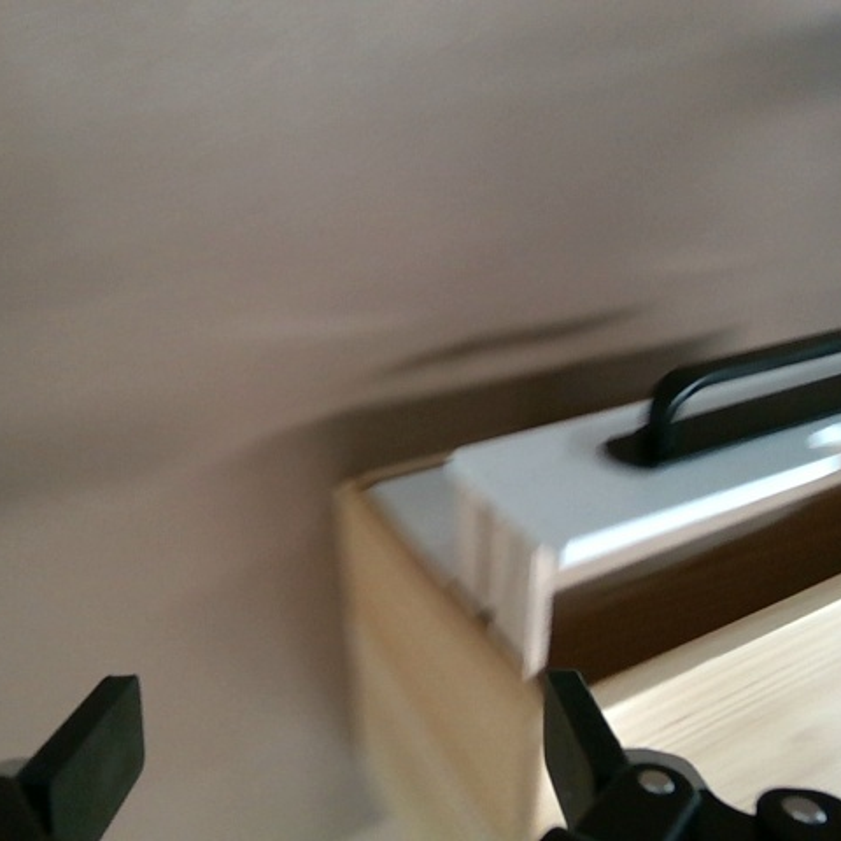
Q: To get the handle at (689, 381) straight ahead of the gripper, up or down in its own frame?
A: Up
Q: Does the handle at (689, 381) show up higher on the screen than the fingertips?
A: Yes
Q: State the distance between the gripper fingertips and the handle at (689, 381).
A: About 19.2 cm
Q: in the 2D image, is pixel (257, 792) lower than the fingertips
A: Yes
